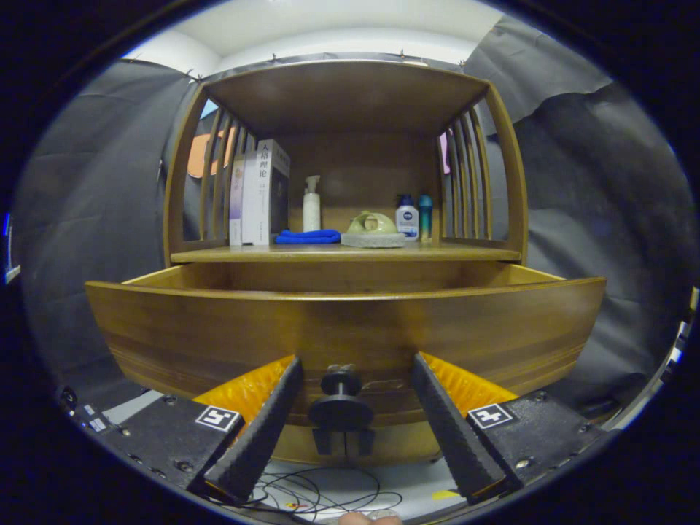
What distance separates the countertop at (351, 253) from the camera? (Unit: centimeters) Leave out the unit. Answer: 29.0
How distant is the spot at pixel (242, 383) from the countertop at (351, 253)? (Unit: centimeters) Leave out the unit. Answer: 21.8
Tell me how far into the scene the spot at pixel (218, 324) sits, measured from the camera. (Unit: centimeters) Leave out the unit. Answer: 13.7
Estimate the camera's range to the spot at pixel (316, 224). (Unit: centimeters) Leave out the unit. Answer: 58.3
